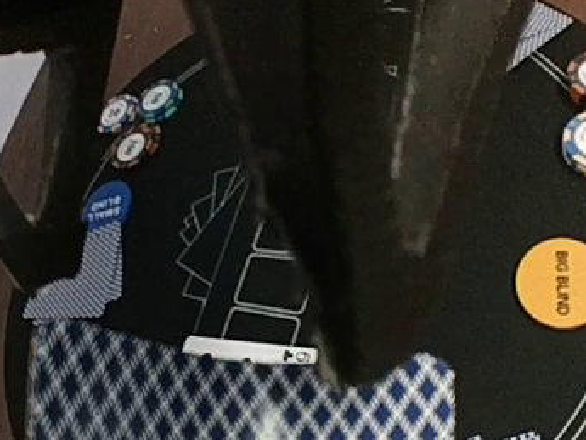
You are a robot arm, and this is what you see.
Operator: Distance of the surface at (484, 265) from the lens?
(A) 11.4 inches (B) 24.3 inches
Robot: A
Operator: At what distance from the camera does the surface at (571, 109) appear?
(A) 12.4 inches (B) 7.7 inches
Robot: A
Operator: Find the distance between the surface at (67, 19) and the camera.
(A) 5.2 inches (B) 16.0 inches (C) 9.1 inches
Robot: A
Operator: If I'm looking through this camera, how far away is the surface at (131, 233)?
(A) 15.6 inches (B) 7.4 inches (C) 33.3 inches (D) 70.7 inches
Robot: A
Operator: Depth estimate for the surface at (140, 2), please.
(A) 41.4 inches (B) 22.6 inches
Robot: B
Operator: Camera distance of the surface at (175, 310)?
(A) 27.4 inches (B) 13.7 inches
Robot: B
